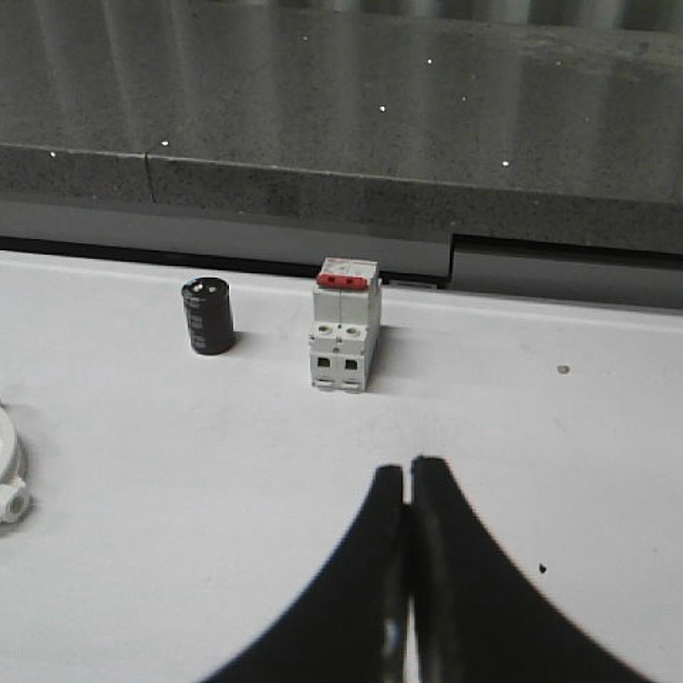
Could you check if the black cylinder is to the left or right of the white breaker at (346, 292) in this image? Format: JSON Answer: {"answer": "left"}
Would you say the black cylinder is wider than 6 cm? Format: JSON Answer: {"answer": false}
